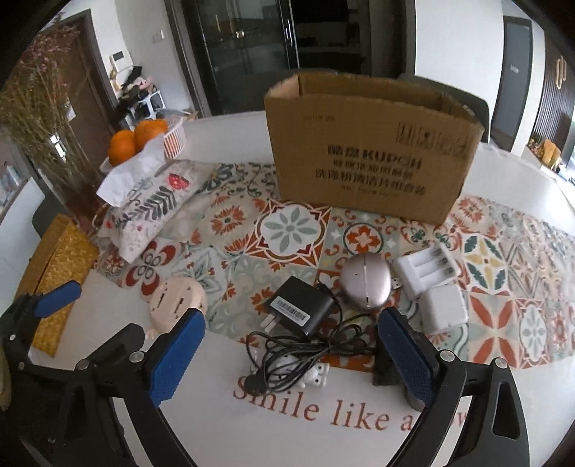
<question>Give the depth of the black charger near [299, 305] relative to the camera.</question>
<answer>0.187 m</answer>
<question>Estimate depth: the open cardboard box near [366, 158].</question>
<answer>0.222 m</answer>
<question>How far away does the point at [413, 176] sit from the point where this was shot?</question>
<answer>0.216 m</answer>
<question>How far does the camera sit from the point at [224, 66]?</question>
<answer>1.173 m</answer>
<question>Range to the white battery charger near [425, 268]?</question>
<answer>0.214 m</answer>
<question>Need to know the nearer one: the white cube adapter near [445, 309] or the point at [350, 79].</question>
<answer>The white cube adapter near [445, 309]</answer>
<question>Who's farther from the camera here, the point at [136, 217] or the point at [292, 319]?</question>
<answer>The point at [136, 217]</answer>
